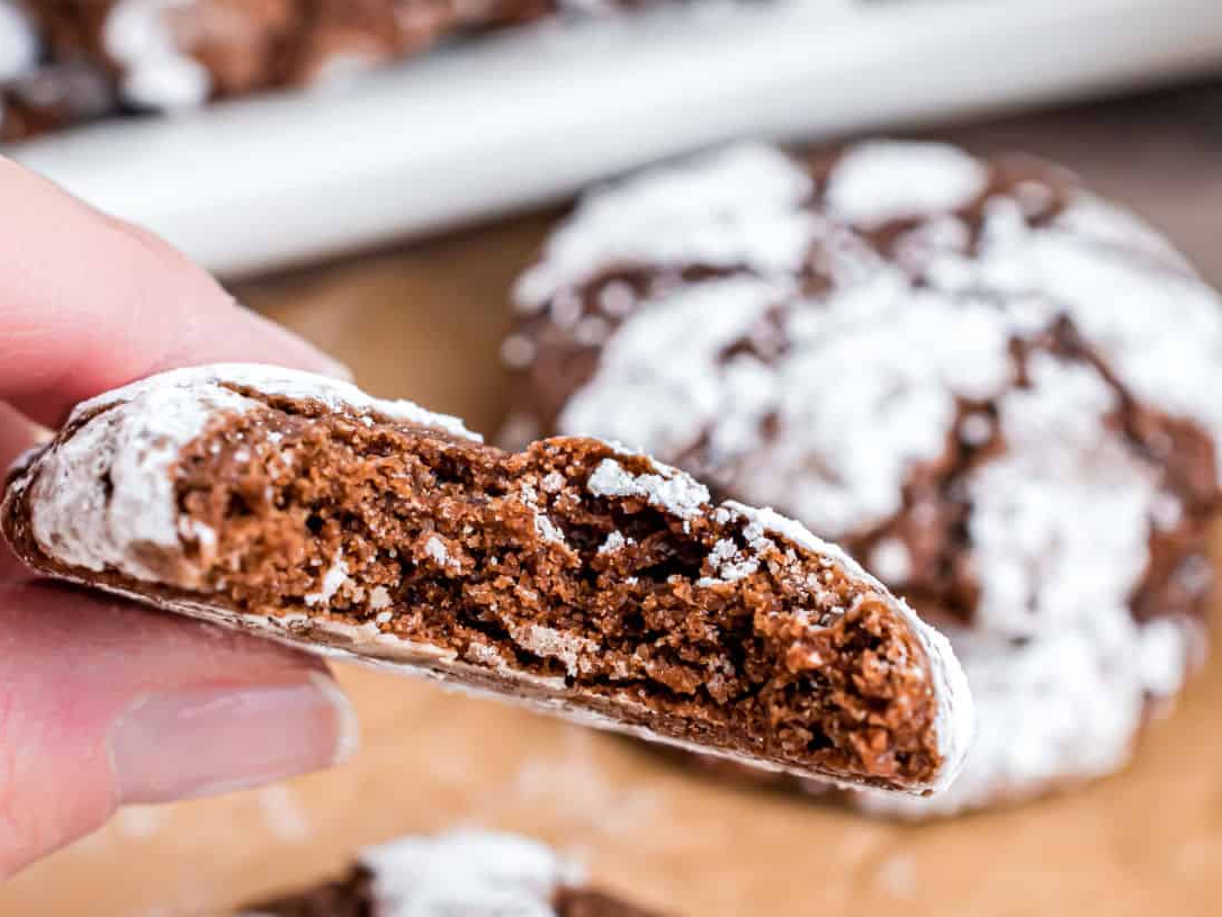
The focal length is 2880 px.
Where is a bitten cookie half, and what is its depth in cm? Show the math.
Pixel: (496, 567)
Opposite edges: (34, 455), (966, 698)
Size in pixels = sqrt((966 - 34)^2 + (698 - 455)^2) = 963 px
Actual size ≈ 5.6 cm
Distance = focal length * actual size / size in pixels = 2880 * 5.6 / 963 = 16.7 cm
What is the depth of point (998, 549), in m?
0.246
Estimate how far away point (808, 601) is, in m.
0.166
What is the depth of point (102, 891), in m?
0.245
